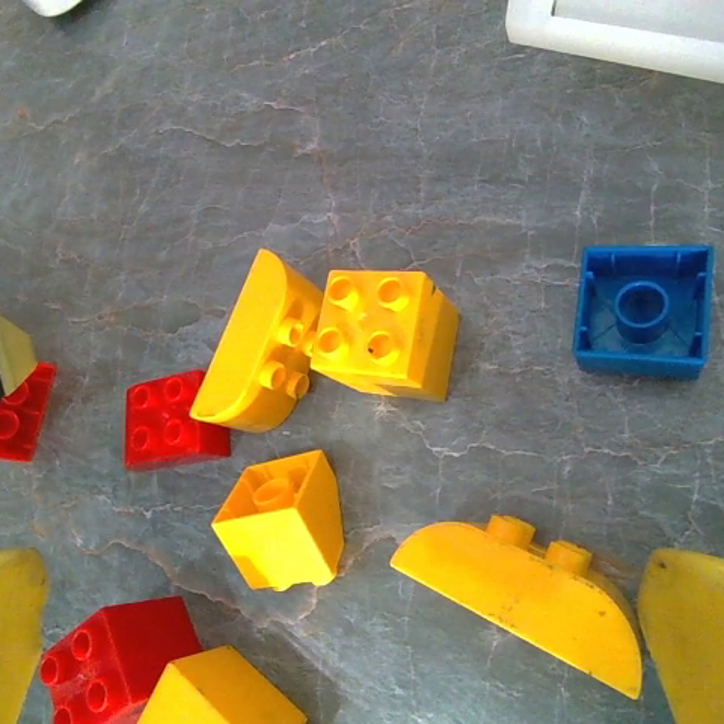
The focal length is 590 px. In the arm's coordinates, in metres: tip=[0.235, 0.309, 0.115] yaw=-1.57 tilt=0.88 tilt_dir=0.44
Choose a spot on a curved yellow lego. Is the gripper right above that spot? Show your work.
Curved yellow lego: at (518, 604)
Where the gripper would land: (465, 567)
Gap right in the image ~ 0.012 m
Gap up in the image ~ -0.008 m
Image right, in the arm's axes = (cos(yaw), sin(yaw)) = (cos(-1.57), sin(-1.57)) = (0.001, -1.000)
Image up, in the arm's axes = (-sin(yaw), cos(yaw)) = (1.000, 0.001)
Move = gap right * image right + gap up * image up = 0.012 * (0.001, -1.000) + (-0.008) * (1.000, 0.001) = (-0.008, -0.012) m
Goal = tip + move = (0.235, 0.309) + (-0.008, -0.012) = (0.227, 0.297) m
Distance to move = sqrt((-0.008)**2 + (-0.012)**2) = 0.014 m
Lined up (within 0.02 m)? 0.014 < 0.02, so yes
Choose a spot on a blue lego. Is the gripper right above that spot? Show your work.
Blue lego: at (644, 309)
Where the gripper would land: (465, 567)
Gap right in the image ~ 0.050 m
Gap up in the image ~ 0.067 m
Image right, in the arm's axes = (cos(yaw), sin(yaw)) = (cos(-1.57), sin(-1.57)) = (0.001, -1.000)
Image up, in the arm's axes = (-sin(yaw), cos(yaw)) = (1.000, 0.001)
Move = gap right * image right + gap up * image up = 0.050 * (0.001, -1.000) + 0.067 * (1.000, 0.001) = (0.067, -0.050) m
Goal = tip + move = (0.235, 0.309) + (0.067, -0.050) = (0.302, 0.259) m
Distance to move = sqrt(0.067**2 + (-0.050)**2) = 0.084 m
Lined up (within 0.02 m)? 0.084 >= 0.02, so no
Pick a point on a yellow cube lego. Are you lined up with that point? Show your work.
Yellow cube lego: at (281, 518)
Where the gripper would land: (465, 567)
Gap right in the image ~ -0.056 m
Gap up in the image ~ 0.014 m
Image right, in the arm's axes = (cos(yaw), sin(yaw)) = (cos(-1.57), sin(-1.57)) = (0.001, -1.000)
Image up, in the arm's axes = (-sin(yaw), cos(yaw)) = (1.000, 0.001)
Move = gap right * image right + gap up * image up = -0.056 * (0.001, -1.000) + 0.014 * (1.000, 0.001) = (0.014, 0.056) m
Goal = tip + move = (0.235, 0.309) + (0.014, 0.056) = (0.249, 0.365) m
Distance to move = sqrt(0.014**2 + 0.056**2) = 0.058 m
Lined up (within 0.02 m)? 0.058 >= 0.02, so no
